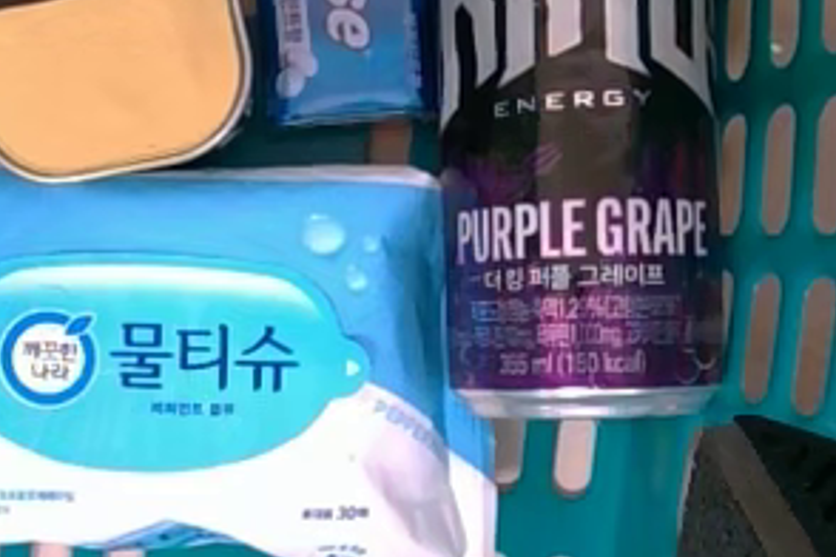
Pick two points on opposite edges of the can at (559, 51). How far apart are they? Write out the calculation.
Actual size ~ 5.4 cm
Opposite edges: (440, 54), (713, 49)
Size in the image = sqrt((713 - 440)**2 + (54 - 49)**2) = 273 px
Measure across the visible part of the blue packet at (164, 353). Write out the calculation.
Actual size ~ 7.7 cm
Opposite edges: (158, 547), (171, 175)
Size in the image = sqrt((171 - 158)**2 + (547 - 175)**2) = 372 px
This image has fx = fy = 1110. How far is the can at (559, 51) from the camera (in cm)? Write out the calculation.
Depth = focal length * actual size / size in the image = 1110 * 5.4 / 273 = 22.0 cm
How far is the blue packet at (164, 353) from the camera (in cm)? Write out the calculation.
Depth = focal length * actual size / size in the image = 1110 * 7.7 / 372 = 23.0 cm
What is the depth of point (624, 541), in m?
0.275
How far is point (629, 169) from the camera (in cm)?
20.9
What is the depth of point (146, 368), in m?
0.226
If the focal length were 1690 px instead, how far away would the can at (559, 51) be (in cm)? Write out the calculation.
Depth = focal length * actual size / size in the image = 1690 * 5.4 / 273 = 33.4 cm
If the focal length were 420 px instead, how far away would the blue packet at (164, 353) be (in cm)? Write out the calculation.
Depth = focal length * actual size / size in the image = 420 * 7.7 / 372 = 8.7 cm
